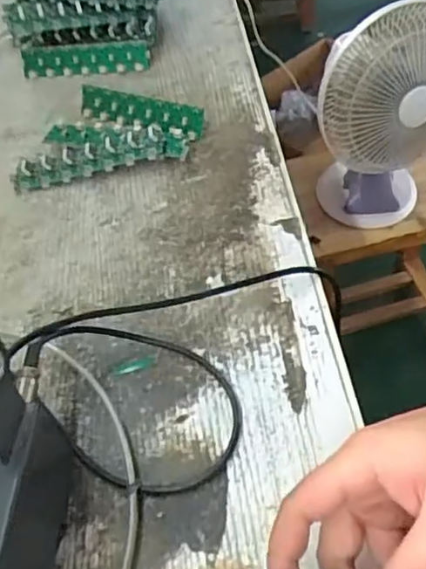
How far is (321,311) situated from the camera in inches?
16.82

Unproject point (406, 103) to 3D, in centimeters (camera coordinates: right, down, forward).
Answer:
(22.2, -20.8, 68.4)

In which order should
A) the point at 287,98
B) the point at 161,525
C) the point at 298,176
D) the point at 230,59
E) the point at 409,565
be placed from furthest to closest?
the point at 287,98
the point at 298,176
the point at 230,59
the point at 161,525
the point at 409,565

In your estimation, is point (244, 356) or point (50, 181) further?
point (50, 181)

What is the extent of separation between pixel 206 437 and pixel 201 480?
0.028 metres

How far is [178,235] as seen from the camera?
1.607 ft

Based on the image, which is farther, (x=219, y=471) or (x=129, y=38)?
(x=129, y=38)

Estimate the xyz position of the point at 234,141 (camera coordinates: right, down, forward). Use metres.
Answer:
(0.020, -0.130, 0.551)

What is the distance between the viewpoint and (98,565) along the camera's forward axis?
34.3cm

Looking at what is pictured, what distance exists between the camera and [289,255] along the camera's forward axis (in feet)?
1.504

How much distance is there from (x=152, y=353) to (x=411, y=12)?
49.7cm

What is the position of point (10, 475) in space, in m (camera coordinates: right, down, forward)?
(-0.100, 0.094, 0.308)

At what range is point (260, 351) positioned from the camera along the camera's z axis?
415 millimetres

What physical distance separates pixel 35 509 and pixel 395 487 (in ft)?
0.681

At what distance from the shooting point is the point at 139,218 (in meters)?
0.508

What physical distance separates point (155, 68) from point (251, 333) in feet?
1.124

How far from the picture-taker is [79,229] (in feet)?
1.658

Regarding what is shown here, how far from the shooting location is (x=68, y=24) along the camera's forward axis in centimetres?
63.7

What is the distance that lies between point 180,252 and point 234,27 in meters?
0.313

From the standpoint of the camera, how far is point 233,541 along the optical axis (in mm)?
342

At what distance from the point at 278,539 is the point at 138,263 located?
25.2 centimetres

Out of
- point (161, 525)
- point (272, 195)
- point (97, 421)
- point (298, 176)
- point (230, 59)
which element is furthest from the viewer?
point (298, 176)

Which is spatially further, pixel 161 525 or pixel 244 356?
pixel 244 356
